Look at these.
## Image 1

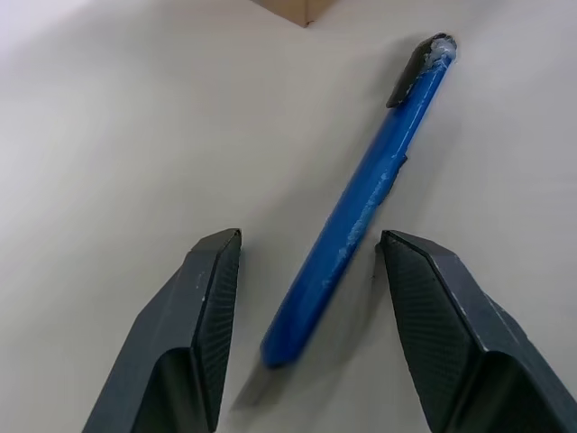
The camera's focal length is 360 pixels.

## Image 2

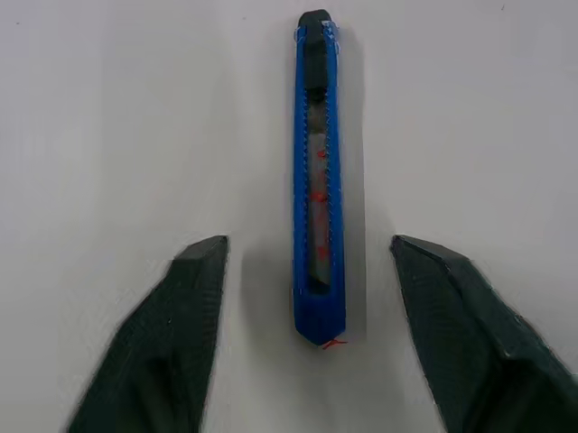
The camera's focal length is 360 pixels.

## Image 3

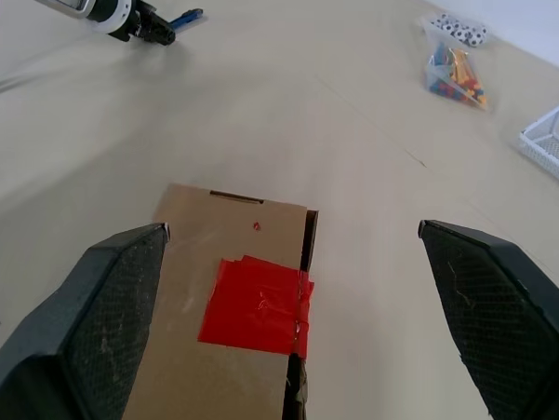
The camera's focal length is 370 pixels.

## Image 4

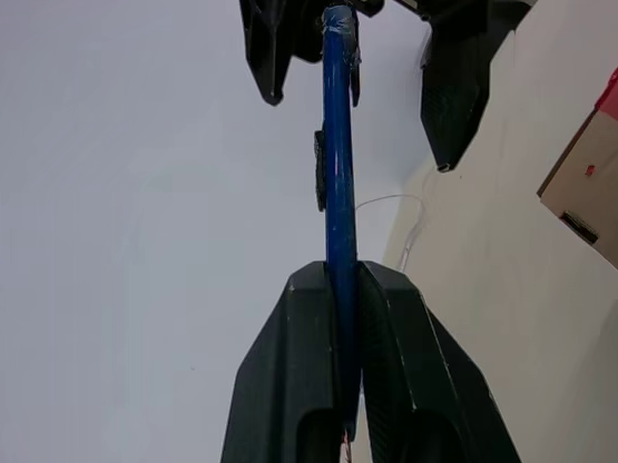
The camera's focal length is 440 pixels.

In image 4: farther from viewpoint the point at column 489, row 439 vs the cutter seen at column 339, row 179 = the cutter seen at column 339, row 179
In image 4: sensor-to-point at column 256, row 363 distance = 6.7 cm
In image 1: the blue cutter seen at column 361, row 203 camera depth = 10.3 cm
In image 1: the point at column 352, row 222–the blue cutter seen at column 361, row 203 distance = 0.7 cm
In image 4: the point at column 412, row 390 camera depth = 6.0 cm
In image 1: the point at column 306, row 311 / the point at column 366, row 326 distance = 1.8 cm
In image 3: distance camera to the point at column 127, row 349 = 7.5 cm
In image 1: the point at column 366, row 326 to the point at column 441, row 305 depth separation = 3.0 cm
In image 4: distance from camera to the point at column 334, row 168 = 10.0 cm
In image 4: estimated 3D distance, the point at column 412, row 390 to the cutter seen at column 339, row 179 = 5.2 cm
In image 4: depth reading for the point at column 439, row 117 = 15.8 cm
